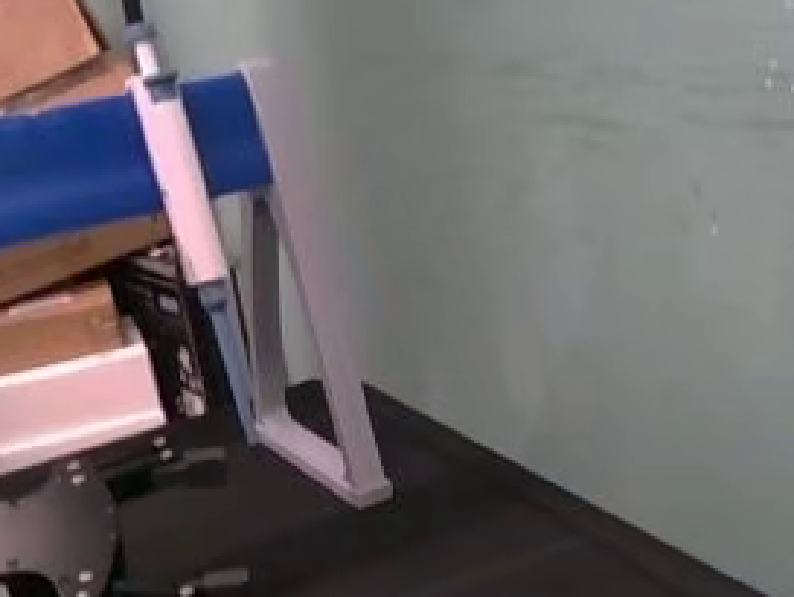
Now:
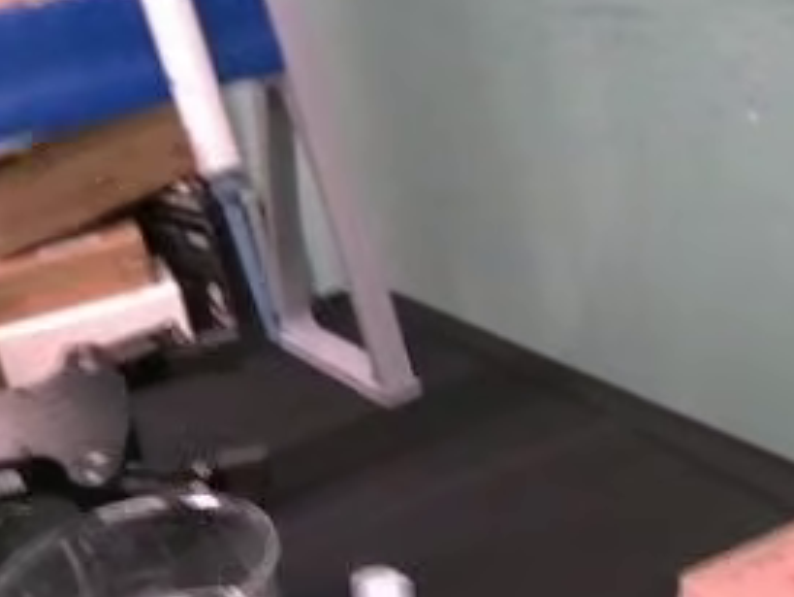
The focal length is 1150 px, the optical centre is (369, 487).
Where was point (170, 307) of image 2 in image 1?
[138, 371]
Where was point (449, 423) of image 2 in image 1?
[420, 528]
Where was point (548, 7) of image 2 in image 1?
[523, 112]
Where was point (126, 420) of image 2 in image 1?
[113, 539]
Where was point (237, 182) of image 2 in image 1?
[221, 289]
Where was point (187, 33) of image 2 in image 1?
[181, 148]
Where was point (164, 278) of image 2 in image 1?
[133, 339]
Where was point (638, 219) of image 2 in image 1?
[604, 319]
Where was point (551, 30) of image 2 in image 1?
[525, 134]
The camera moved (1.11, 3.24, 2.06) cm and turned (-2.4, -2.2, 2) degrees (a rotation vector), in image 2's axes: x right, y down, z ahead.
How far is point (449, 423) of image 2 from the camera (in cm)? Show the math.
Match in image 1: (420, 528)
Lens distortion: small
With the camera's turn undone = (420, 528) rotated by (2.4, 2.2, -2) degrees = (465, 477)
Disparity in y = 477 − 423 = 54 px
Pixels from centre = 477 − 487 = -10 px
Depth = (focal length × move down − pixels from centre × move ahead) ÷ disparity = (1150 × 3.24 − (-10) × 2.06) ÷ 54 = (3726 − (-20.6)) ÷ 54 = 3746.6 ÷ 54 = 69.4 cm
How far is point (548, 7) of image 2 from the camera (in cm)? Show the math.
Match in image 1: (523, 112)
Lens distortion: small
With the camera's turn undone = (523, 112) rotated by (2.4, 2.2, -2) degrees = (556, 50)
Disparity in y = 50 − 7 = 43 px
Pixels from centre = 50 − 487 = -437 px
Depth = (focal length × move down − pixels from centre × move ahead) ÷ disparity = (1150 × 3.24 − (-437) × 2.06) ÷ 43 = (3726 − (-900.22)) ÷ 43 = 4626.22 ÷ 43 = 107.6 cm
